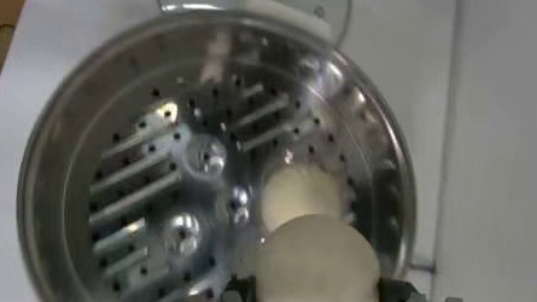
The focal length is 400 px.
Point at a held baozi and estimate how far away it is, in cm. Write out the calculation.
Location: (315, 268)
Edge pixels: (256, 269), (378, 269)
Apparent span = 378 − 256 = 122 px
True span ≈ 7.1 cm
Distance from the camera = focal length × true span ÷ apparent span = 400 × 7.1 ÷ 122 = 23.3 cm
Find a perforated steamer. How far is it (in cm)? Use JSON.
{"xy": [126, 228], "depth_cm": 34.2}
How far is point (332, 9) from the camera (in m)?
0.584
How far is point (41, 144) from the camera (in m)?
0.277
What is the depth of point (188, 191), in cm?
35.9
